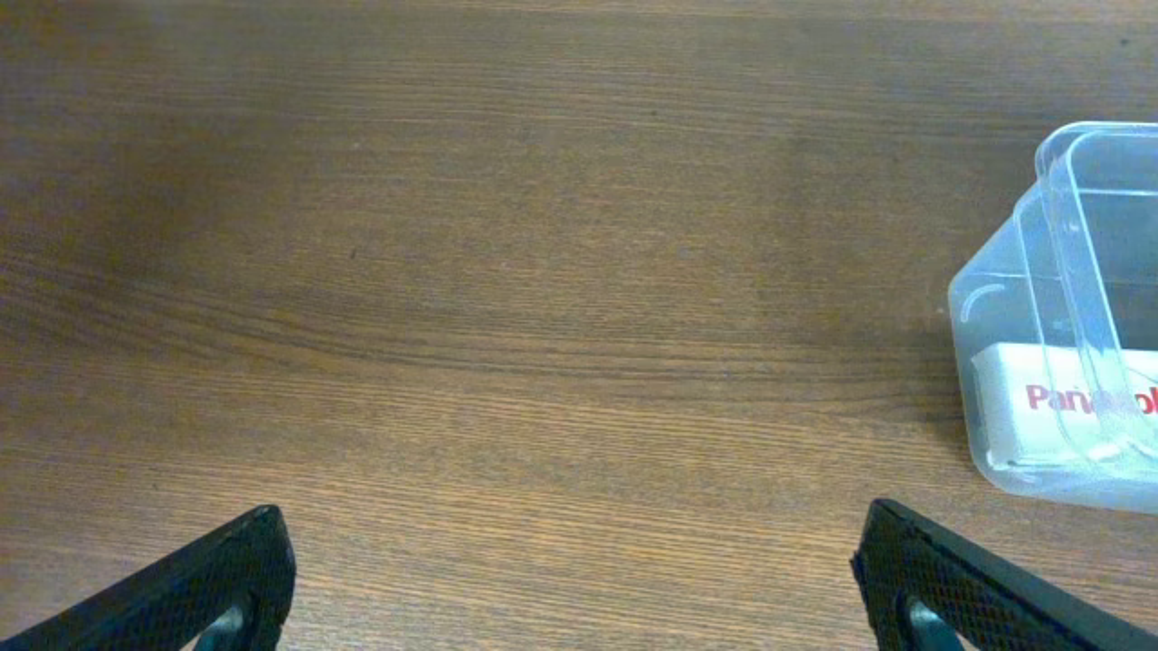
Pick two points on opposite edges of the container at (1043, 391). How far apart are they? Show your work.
Actual span: about 16.0 cm
Opposite edges: (1053, 132), (1053, 500)
Apparent span = 500 - 132 = 368 px
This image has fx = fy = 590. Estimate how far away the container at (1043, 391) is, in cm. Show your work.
Depth = focal length * actual span / apparent span = 590 * 16.0 / 368 = 25.7 cm
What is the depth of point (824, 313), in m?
0.31
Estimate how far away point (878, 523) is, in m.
0.09
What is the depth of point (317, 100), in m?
0.40
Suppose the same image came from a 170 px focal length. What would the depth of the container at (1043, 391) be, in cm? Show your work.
Depth = focal length * actual span / apparent span = 170 * 16.0 / 368 = 7.4 cm
